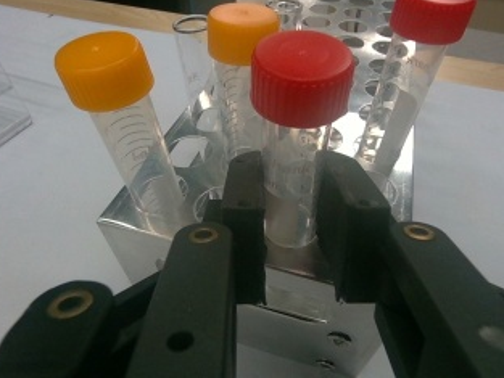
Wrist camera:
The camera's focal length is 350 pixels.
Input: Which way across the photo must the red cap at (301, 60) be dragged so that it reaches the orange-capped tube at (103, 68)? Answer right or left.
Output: left
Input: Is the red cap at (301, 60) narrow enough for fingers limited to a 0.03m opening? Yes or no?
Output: yes
